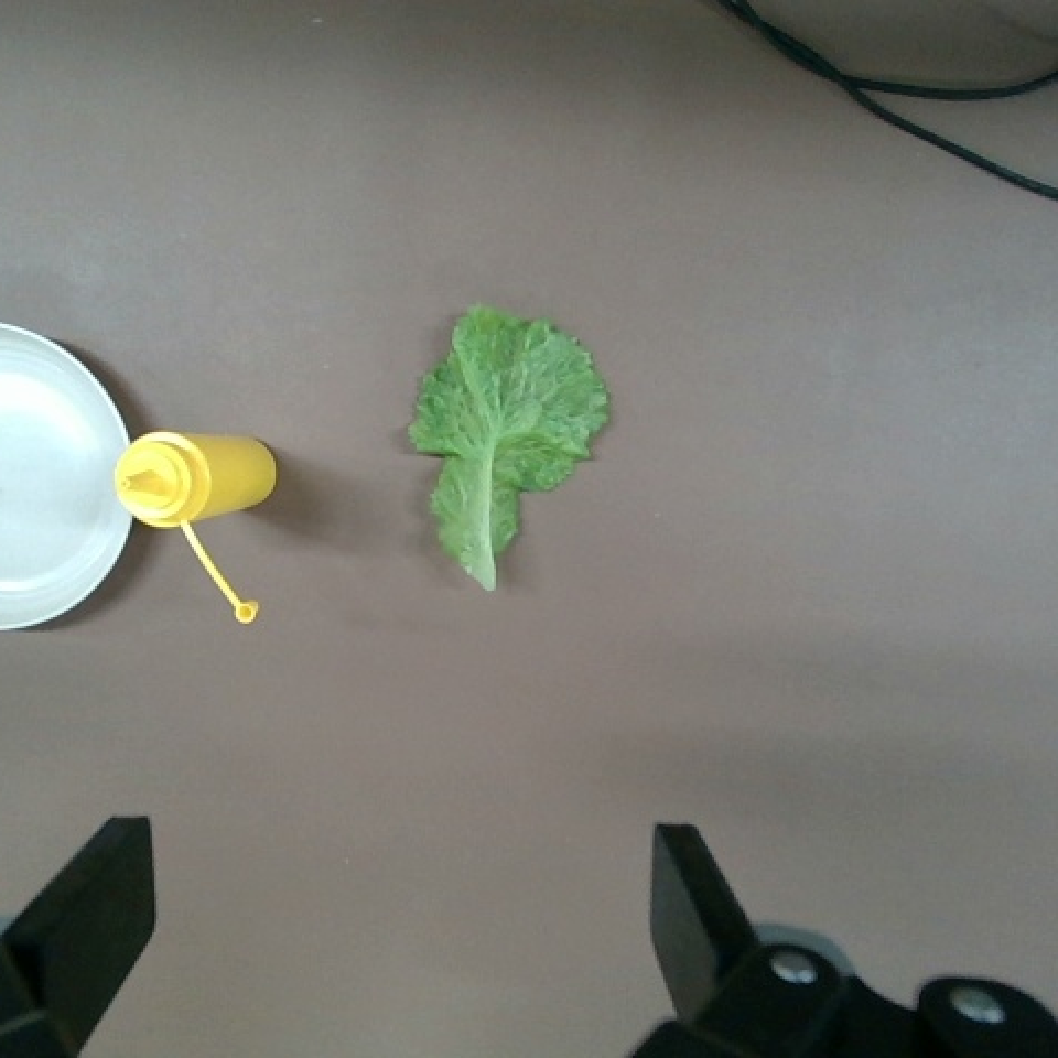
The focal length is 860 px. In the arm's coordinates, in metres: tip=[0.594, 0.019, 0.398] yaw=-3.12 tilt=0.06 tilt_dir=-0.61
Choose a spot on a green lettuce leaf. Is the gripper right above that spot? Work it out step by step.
Green lettuce leaf: pixel (512, 406)
Where the gripper would land: (471, 577)
Offset right in the picture ≈ 0.027 m
Offset up in the picture ≈ 0.106 m
Picture right, in the arm's axes = (cos(yaw), sin(yaw)) = (cos(-3.12), sin(-3.12)) = (-1.000, -0.022)
Picture up, in the arm's axes = (-sin(yaw), cos(yaw)) = (0.022, -1.000)
Move = offset right × picture right + offset up × picture up = 0.027 × (-1.000, -0.022) + 0.106 × (0.022, -1.000) = (-0.025, -0.107) m
Goal = tip + move = (0.594, 0.019) + (-0.025, -0.107) = (0.569, -0.088) m
Length of the move = √((-0.025)² + (-0.107)²) = 0.110 m
Lined up (within 0.02 m)? 0.110 ≥ 0.02, so no
